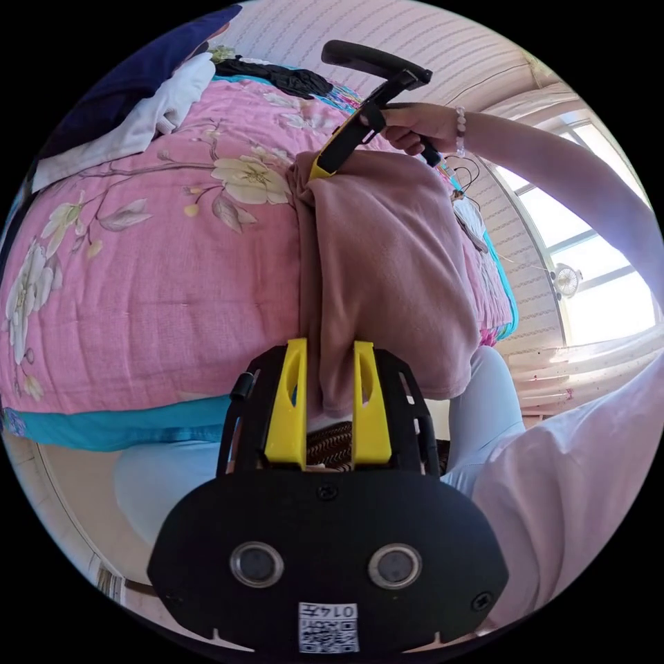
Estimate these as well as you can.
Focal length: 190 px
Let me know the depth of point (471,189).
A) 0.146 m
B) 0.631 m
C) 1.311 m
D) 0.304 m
C) 1.311 m

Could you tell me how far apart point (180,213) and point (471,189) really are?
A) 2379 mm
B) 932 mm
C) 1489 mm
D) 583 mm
A) 2379 mm

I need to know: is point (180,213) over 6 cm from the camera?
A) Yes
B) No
A) Yes

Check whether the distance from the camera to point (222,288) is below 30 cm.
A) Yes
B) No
A) Yes

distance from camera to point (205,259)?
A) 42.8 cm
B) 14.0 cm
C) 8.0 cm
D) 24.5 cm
B) 14.0 cm

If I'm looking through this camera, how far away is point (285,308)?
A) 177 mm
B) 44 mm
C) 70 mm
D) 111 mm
A) 177 mm

